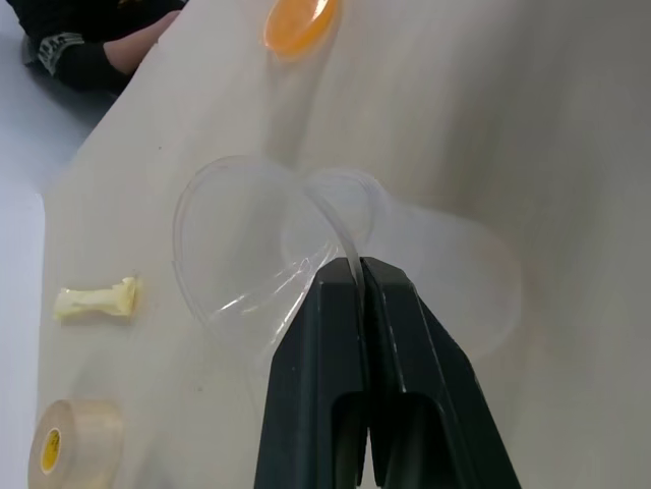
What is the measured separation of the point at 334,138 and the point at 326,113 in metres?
0.03

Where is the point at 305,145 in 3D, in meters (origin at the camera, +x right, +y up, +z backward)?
(-0.016, 0.084, -0.331)

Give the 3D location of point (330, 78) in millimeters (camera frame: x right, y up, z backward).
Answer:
(4, 143, -339)

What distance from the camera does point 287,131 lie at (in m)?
0.35

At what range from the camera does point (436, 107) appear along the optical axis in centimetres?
27.1

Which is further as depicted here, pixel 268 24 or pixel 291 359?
pixel 268 24

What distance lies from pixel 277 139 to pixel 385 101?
10.1 centimetres

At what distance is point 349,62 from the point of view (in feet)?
1.09

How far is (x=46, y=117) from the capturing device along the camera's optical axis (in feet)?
2.95

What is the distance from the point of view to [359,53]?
0.33m

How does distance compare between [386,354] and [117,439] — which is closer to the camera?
[386,354]

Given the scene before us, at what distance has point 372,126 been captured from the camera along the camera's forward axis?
30.5cm

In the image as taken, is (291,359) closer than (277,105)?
Yes

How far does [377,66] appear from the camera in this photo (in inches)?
12.60

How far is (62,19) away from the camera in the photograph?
3.227ft

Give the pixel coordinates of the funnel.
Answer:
[267,238]

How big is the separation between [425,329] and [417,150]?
21.9 cm
